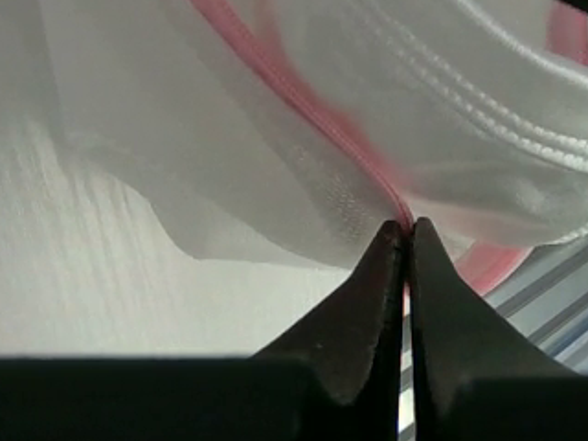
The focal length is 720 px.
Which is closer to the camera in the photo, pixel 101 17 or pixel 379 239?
pixel 379 239

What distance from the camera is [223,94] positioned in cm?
20.1

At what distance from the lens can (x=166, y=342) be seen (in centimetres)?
22.8

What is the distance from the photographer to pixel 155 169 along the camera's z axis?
0.205m

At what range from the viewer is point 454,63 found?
0.130 m

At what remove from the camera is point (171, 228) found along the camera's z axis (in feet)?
0.703

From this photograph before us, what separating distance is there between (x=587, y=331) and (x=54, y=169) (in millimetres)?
305

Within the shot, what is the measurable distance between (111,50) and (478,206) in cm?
10.0

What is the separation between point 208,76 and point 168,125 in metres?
0.017

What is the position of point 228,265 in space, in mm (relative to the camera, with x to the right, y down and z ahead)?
(-20, 14, 232)

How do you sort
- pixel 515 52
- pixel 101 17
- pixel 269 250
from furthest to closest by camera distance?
pixel 269 250, pixel 101 17, pixel 515 52

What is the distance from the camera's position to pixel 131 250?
0.211m

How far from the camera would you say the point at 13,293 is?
0.196m

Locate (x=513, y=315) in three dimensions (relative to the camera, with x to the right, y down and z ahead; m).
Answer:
(0.105, 0.046, 0.340)

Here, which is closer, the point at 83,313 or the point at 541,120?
the point at 541,120

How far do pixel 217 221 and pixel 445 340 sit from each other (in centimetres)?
14.0

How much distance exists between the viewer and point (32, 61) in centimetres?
17.8

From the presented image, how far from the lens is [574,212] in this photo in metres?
0.153

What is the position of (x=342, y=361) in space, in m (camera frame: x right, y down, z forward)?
(0.006, 0.015, 0.081)

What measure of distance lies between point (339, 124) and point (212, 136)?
0.068 meters

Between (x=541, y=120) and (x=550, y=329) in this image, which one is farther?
(x=550, y=329)

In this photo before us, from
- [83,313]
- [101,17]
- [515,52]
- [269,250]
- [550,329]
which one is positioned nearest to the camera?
[515,52]
